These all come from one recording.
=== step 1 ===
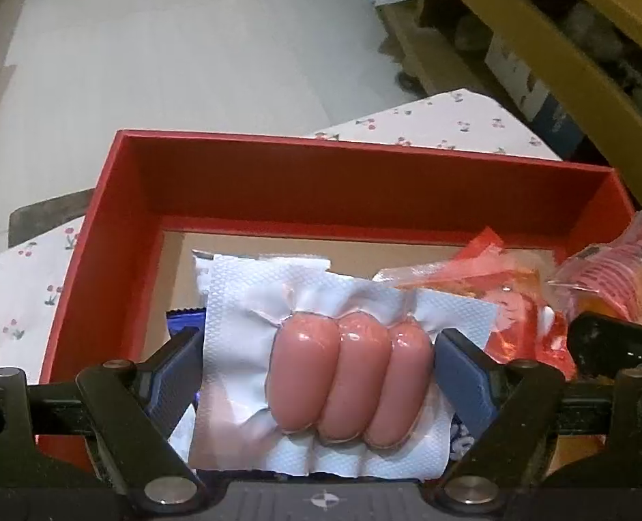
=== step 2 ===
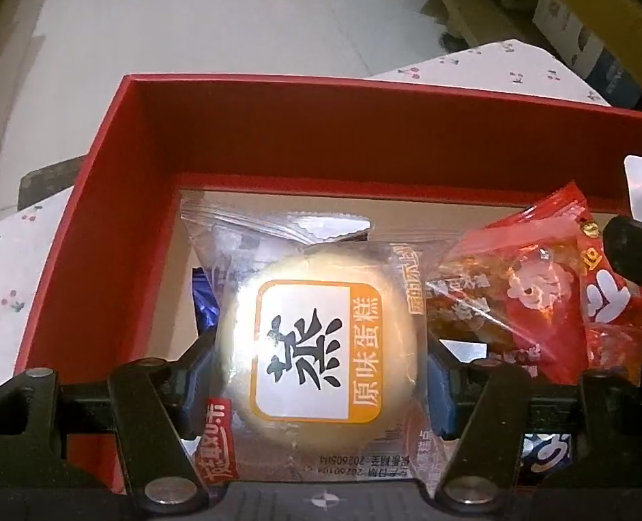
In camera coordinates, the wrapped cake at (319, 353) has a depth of twelve centimetres.
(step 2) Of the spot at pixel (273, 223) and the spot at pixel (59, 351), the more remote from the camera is the spot at pixel (273, 223).
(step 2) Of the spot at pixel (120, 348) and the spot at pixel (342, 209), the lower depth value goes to the spot at pixel (120, 348).
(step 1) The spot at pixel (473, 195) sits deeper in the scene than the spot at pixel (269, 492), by twenty-two centimetres.
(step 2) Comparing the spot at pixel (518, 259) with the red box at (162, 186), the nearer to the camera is the spot at pixel (518, 259).
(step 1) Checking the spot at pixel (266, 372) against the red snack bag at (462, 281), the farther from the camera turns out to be the red snack bag at (462, 281).
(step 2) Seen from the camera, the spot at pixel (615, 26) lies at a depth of thirty-six centimetres.
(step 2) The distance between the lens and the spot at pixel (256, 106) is twenty-two centimetres.
